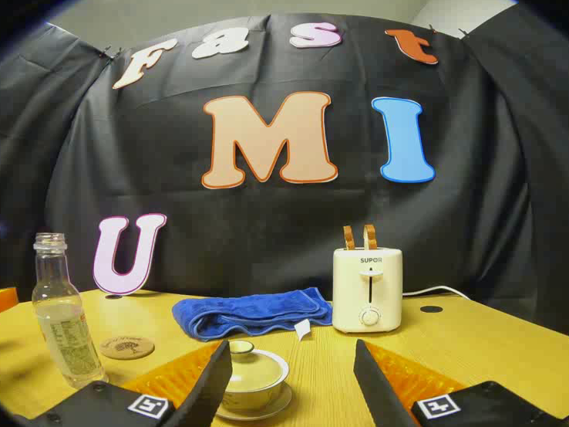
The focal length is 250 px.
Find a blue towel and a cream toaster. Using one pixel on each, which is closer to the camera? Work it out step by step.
Blue towel: pixel (250, 311), depth ≈ 50.8 cm
Cream toaster: pixel (368, 288), depth ≈ 43.1 cm
Compare the depths: 43.1 < 50.8
Closer: cream toaster
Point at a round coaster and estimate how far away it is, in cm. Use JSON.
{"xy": [127, 347], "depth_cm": 30.2}
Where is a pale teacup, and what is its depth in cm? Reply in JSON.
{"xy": [253, 379], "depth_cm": 18.5}
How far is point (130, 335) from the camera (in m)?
0.36
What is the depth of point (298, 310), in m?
0.54
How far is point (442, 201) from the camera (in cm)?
64.7
